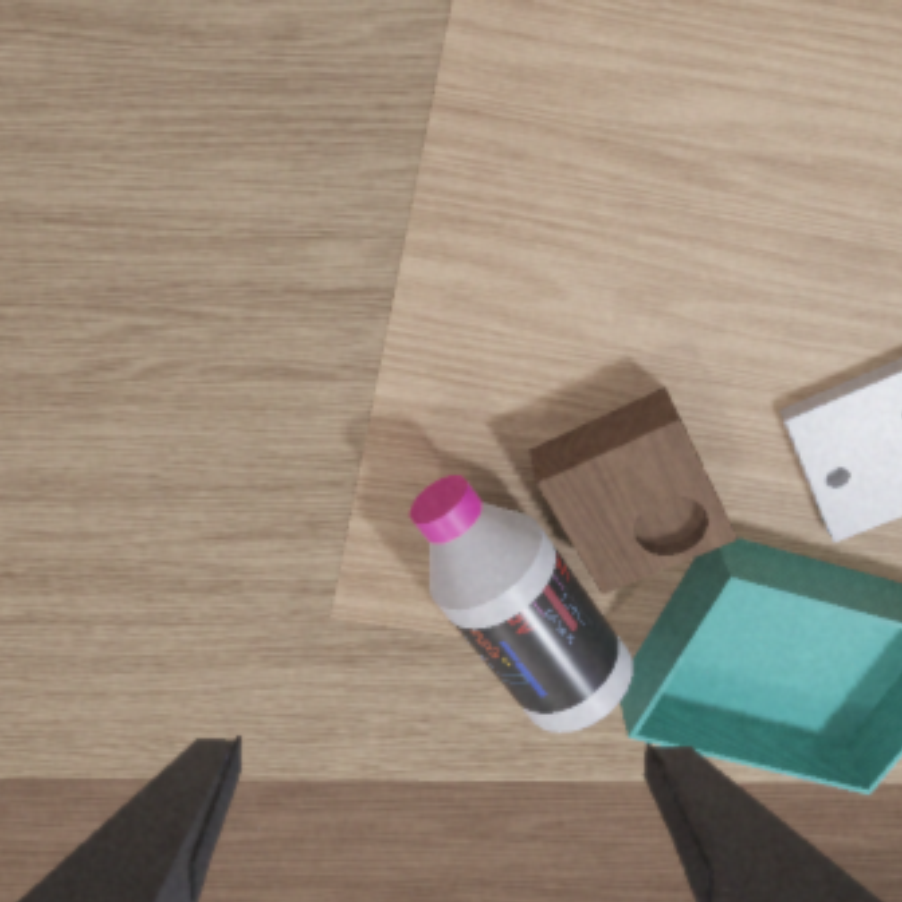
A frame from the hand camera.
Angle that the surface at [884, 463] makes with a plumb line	90 degrees
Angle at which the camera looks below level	58 degrees
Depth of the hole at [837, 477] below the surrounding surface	7 mm
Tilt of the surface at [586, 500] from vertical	90 degrees
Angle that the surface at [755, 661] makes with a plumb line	90 degrees
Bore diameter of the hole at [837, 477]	12 mm
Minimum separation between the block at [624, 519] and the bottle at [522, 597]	6 mm
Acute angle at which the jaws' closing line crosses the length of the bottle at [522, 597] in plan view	57 degrees
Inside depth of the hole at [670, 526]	8 mm
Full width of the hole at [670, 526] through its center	33 mm
